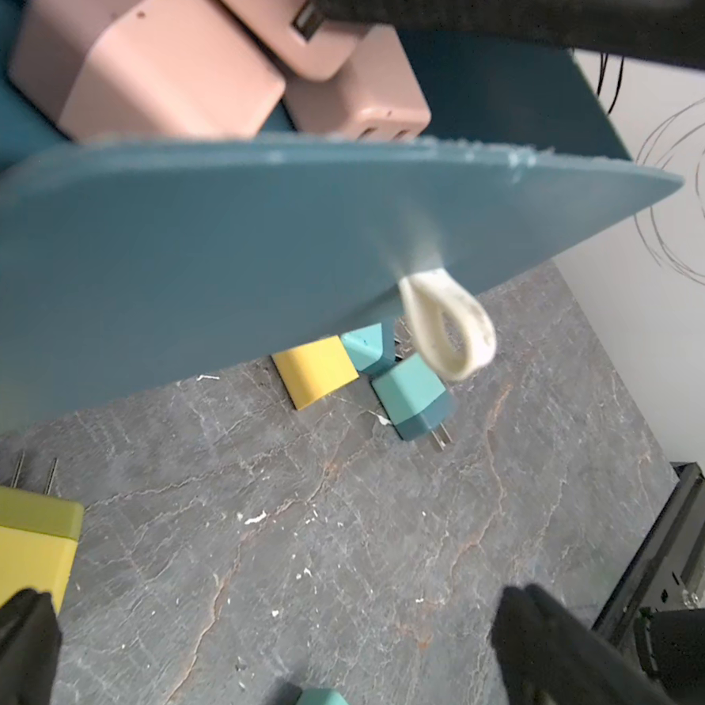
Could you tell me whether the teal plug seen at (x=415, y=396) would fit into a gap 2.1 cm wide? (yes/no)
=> no
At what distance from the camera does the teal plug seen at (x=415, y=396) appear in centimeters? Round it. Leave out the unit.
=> 35
